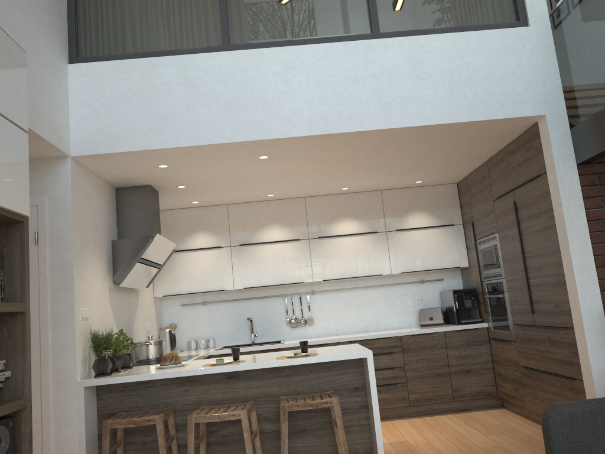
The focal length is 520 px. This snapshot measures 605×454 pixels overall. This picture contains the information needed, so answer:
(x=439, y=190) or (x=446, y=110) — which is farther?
(x=439, y=190)

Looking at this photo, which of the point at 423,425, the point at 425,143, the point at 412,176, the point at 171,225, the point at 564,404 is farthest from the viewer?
the point at 171,225

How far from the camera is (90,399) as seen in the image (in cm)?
357

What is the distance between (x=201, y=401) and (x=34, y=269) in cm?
147

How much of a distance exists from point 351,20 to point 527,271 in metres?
2.49

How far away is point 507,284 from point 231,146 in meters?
2.81

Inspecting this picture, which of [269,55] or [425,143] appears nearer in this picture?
[269,55]

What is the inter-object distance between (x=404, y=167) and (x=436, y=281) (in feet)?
5.57

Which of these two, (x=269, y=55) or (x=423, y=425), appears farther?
(x=423, y=425)

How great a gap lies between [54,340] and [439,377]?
142 inches

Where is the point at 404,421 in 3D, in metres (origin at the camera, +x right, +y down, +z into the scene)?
(1.00, 1.90, 5.12)

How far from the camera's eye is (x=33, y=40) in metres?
3.31

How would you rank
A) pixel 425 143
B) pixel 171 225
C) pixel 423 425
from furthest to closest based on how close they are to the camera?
pixel 171 225
pixel 423 425
pixel 425 143

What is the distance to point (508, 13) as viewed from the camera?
13.2 feet

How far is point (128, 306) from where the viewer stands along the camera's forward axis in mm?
4726

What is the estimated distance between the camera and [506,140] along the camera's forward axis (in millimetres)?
4420

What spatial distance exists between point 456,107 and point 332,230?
2290 mm

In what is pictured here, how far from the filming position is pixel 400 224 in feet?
19.1

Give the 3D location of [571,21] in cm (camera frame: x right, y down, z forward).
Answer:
(193, -147, 376)

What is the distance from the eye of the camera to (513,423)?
462 cm

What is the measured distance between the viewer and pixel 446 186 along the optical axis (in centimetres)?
589

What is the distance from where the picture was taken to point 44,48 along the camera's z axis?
136 inches

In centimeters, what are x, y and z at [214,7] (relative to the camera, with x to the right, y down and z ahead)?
(-67, -166, 397)
